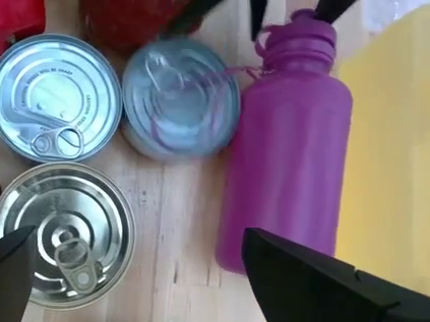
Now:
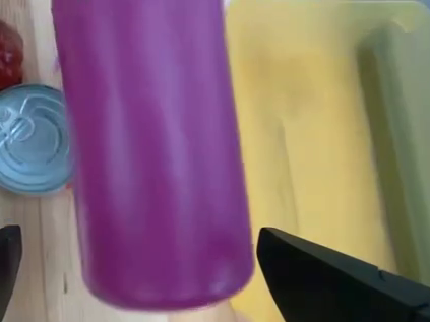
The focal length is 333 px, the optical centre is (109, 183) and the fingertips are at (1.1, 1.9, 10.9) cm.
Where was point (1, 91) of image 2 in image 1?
[157, 45]
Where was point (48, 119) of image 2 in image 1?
[199, 81]
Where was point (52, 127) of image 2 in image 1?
[200, 91]
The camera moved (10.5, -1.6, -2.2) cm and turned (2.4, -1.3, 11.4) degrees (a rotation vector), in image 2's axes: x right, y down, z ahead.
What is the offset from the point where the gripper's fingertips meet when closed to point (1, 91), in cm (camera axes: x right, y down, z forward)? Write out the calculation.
In image 1: (157, 45)
Lens distortion: small
Without the rotation = (157, 45) rotated by (-2.4, 1.3, -11.4) degrees = (137, 53)
Parallax in x = 137 - 1 = 136 px
Pixels from centre = 137 - 109 = 28 px
Depth = (focal length * move right - pixels from centre * move ahead) / parallax = (333 * 10.5 - 28 * (-2.2)) / 136 = (3496.5 - (-61.6)) / 136 = 3558.1 / 136 = 26.2 cm
Right of the camera = (x - centre x) * depth / focal length = (1 - 109) * 26.2 / 333 = -8.5 cm
Down from the camera = (y - centre y) * depth / focal length = (91 - 183) * 26.2 / 333 = -7.2 cm
From the fingertips = (right, down, depth) - fingertips = (-8.5, -7.2, 26.2) - (1.1, 1.9, 10.9) = (-9.6, -9.1, 15.3) cm
Is that point where the fingertips would close? no
